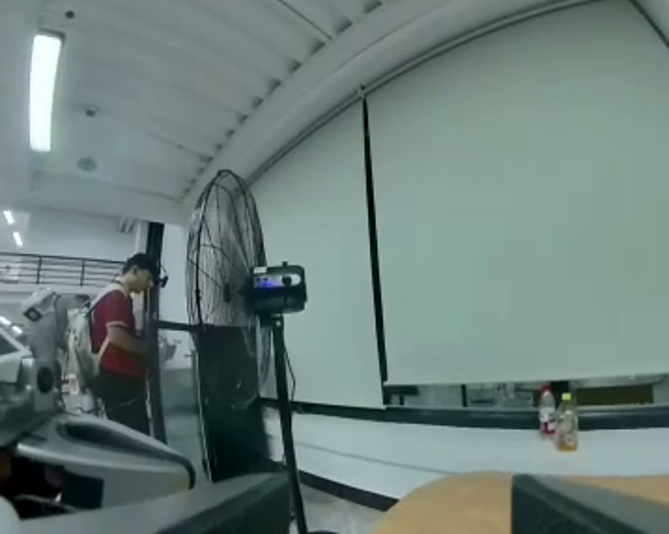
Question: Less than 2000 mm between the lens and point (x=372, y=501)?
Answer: yes

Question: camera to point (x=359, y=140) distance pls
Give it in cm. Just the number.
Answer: 187.8

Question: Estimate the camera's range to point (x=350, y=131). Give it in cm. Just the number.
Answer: 196.7

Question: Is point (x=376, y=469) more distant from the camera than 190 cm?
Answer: no

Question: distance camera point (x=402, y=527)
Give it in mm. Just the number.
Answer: 377

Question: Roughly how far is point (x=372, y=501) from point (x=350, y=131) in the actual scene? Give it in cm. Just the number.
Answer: 226.3

